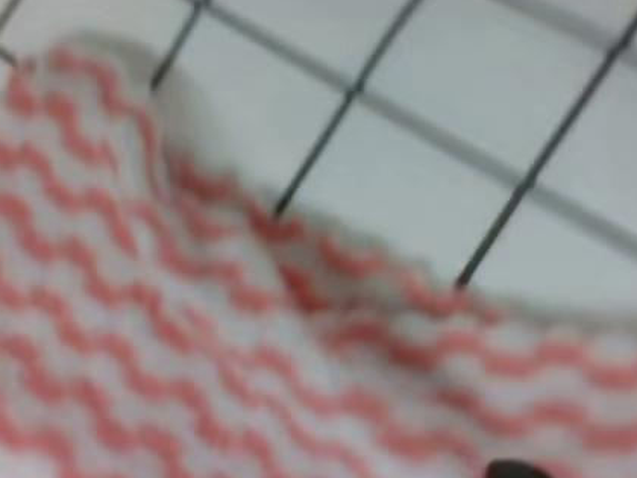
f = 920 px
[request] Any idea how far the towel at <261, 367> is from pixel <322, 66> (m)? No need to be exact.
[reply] 0.07 metres
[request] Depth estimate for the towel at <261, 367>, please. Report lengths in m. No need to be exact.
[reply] 0.22 metres
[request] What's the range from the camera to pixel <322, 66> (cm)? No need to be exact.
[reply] 23 centimetres
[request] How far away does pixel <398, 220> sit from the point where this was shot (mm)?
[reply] 217 millimetres
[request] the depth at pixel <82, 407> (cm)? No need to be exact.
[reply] 22 centimetres
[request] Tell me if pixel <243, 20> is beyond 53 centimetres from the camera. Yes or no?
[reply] no
